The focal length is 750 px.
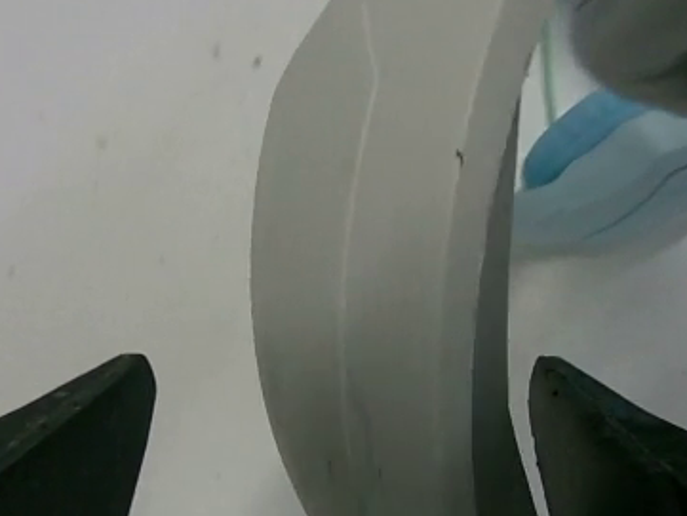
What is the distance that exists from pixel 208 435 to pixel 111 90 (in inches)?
8.54

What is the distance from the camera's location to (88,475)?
11.6 cm

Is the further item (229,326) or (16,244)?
(16,244)

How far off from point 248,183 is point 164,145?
0.06 m

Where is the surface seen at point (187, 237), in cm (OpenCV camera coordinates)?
(-9.2, -1.2, 44.2)

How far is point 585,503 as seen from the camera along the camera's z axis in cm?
10.8

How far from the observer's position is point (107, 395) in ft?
0.41

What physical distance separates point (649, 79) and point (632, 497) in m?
0.13

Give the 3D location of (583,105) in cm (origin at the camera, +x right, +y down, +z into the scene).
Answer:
(10.3, -6.5, 31.7)

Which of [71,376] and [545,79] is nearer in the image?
[545,79]

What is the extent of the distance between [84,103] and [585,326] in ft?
1.06

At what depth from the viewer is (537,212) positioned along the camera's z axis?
32.4 cm

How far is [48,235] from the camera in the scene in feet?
1.52

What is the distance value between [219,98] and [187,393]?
6.86 inches

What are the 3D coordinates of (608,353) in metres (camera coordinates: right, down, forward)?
(0.138, 0.050, 0.383)

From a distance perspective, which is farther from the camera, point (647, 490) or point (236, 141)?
point (236, 141)

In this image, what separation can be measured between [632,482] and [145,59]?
0.43m

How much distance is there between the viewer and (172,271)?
442 mm

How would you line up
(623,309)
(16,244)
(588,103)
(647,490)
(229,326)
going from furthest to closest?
(16,244)
(229,326)
(623,309)
(588,103)
(647,490)

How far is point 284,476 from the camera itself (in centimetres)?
41.6

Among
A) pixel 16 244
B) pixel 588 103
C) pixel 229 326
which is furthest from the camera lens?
pixel 16 244

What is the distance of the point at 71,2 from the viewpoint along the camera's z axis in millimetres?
474

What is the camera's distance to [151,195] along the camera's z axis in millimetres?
450
